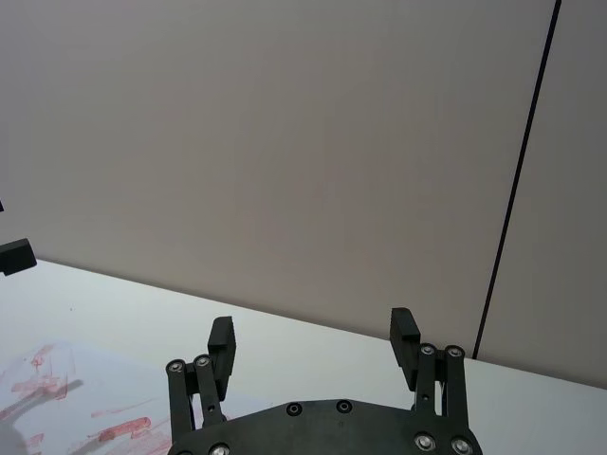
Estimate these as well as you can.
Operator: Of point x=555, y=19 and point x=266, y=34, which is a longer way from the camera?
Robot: Point x=266, y=34 is farther.
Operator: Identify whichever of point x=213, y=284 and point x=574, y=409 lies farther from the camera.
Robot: Point x=213, y=284, by depth.
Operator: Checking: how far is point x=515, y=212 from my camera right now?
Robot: Estimated at 358 millimeters.
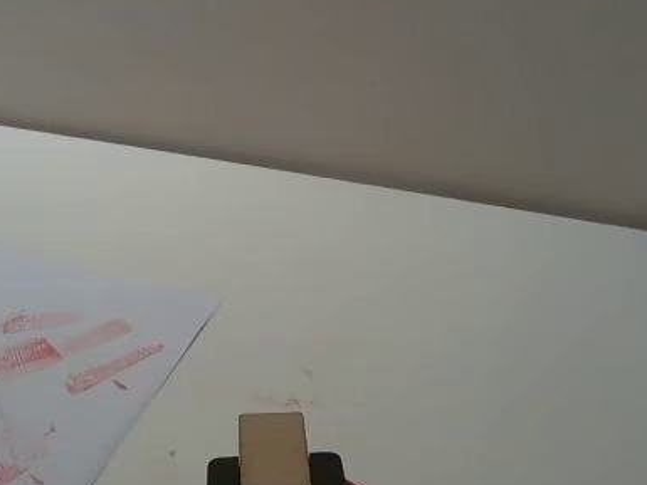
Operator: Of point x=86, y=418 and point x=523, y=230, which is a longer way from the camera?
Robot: Point x=523, y=230 is farther.
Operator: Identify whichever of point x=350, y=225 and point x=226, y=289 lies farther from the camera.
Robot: Point x=350, y=225, by depth.
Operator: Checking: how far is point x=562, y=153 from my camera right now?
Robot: Estimated at 370 millimeters.
